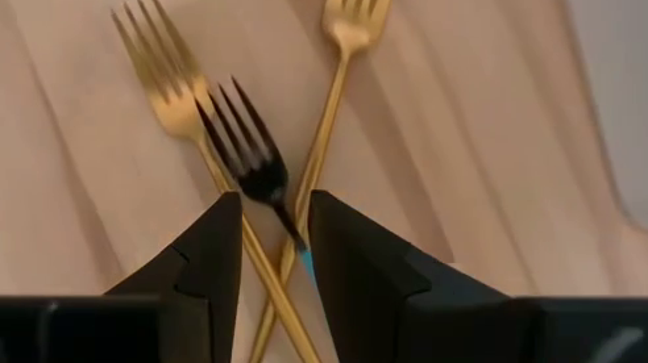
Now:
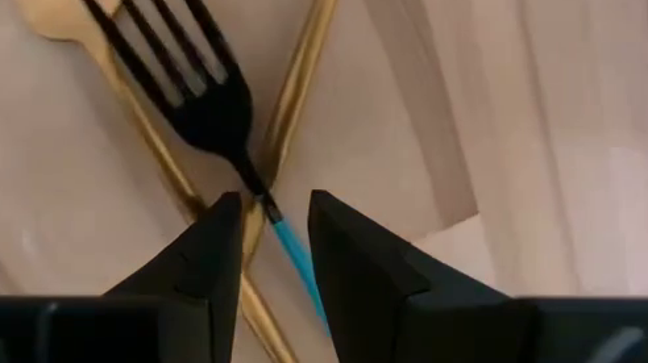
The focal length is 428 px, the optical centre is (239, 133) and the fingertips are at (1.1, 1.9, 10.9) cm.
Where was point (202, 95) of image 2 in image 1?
[258, 169]
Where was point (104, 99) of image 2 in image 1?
[201, 172]
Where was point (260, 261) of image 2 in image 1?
[293, 284]
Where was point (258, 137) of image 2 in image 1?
[291, 196]
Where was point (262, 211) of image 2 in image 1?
[294, 245]
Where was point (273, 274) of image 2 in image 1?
[303, 294]
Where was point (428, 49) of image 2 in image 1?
[400, 144]
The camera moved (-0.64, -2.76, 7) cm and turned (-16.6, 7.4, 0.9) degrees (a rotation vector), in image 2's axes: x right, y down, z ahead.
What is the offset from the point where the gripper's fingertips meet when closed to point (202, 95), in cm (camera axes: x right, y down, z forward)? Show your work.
Match in image 1: (258, 169)
Lens distortion: small
Corrected for the turn = (258, 169) rotated by (16.6, -7.4, -0.9) degrees = (202, 44)
Disparity in y = 44 − 95 = -51 px
Pixels from centre = 44 − 133 = -89 px
Depth = (focal length × move down − pixels from centre × move ahead) ÷ disparity = (428 × (-2.76) − (-89) × 7) ÷ (-51) = (-1181.28 − (-623)) ÷ (-51) = -558.28 ÷ (-51) = 10.9 cm
Right of the camera = (x − centre x) × depth ÷ focal length = (202 − 239) × 10.9 ÷ 428 = -0.9 cm
Down from the camera = (y − centre y) × depth ÷ focal length = (95 − 133) × 10.9 ÷ 428 = -1.0 cm
From the fingertips = (right, down, depth) − fingertips = (-0.9, -1.0, 10.9) − (1.1, 1.9, 10.9) = (-2.0, -2.9, 0.0) cm
Would the fingertips close on that exact spot? no
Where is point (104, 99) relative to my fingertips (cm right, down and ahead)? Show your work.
Match in image 1: (201, 172)
Lens distortion: small
Corrected for the turn = (201, 172) rotated by (16.6, -7.4, -0.9) degrees = (143, 47)
Disparity in y = 47 − 99 = -52 px
Pixels from centre = 47 − 133 = -86 px
Depth = (focal length × move down − pixels from centre × move ahead) ÷ disparity = (428 × (-2.76) − (-86) × 7) ÷ (-52) = (-1181.28 − (-602)) ÷ (-52) = -579.28 ÷ (-52) = 11.1 cm
Right of the camera = (x − centre x) × depth ÷ focal length = (104 − 239) × 11.1 ÷ 428 = -3.5 cm
Down from the camera = (y − centre y) × depth ÷ focal length = (99 − 133) × 11.1 ÷ 428 = -0.9 cm
From the fingertips = (right, down, depth) − fingertips = (-3.5, -0.9, 11.1) − (1.1, 1.9, 10.9) = (-4.6, -2.8, 0.2) cm
Would the fingertips close on that exact spot? no
